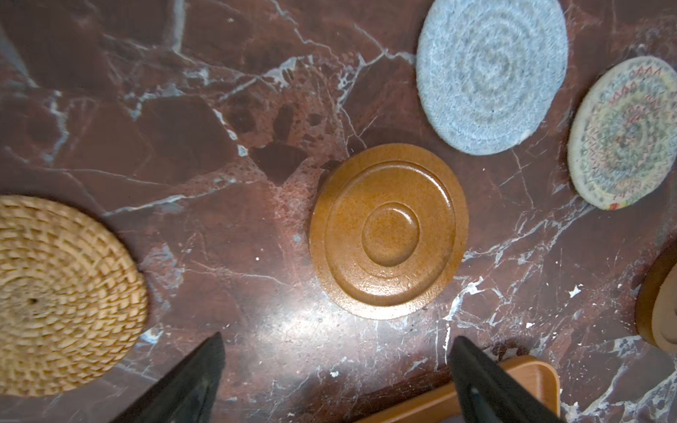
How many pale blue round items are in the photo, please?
Just one
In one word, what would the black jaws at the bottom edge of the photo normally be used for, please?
Gripping
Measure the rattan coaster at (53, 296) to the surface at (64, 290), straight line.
6 mm.
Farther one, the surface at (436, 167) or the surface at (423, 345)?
The surface at (423, 345).
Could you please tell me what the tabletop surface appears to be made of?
Reddish-brown marble or similar stone
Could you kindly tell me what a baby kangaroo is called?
A joey
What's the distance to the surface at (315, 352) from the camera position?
174 mm.
